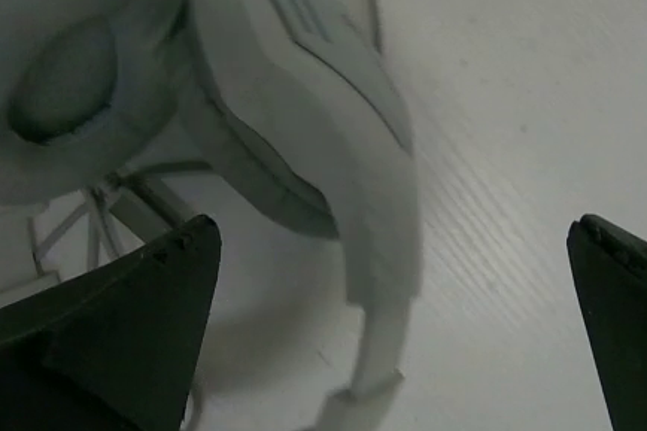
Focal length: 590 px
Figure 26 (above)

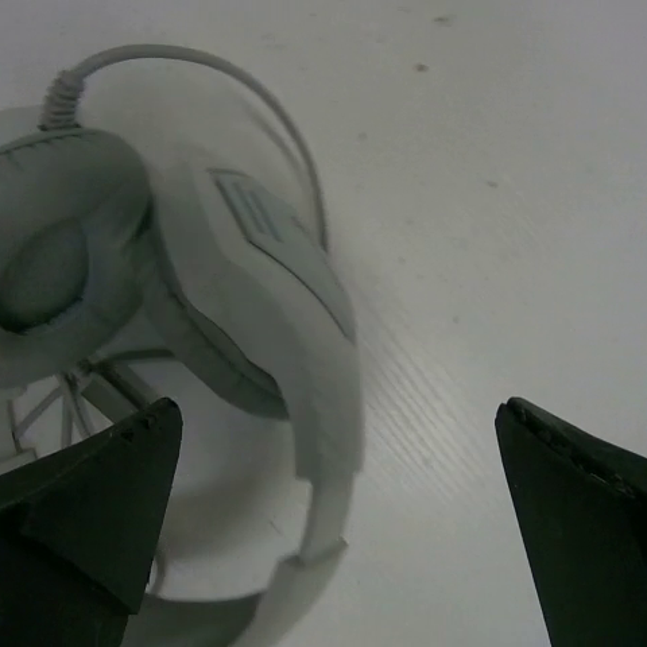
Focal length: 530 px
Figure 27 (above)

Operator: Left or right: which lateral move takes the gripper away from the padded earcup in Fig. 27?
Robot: right
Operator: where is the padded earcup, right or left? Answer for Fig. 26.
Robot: left
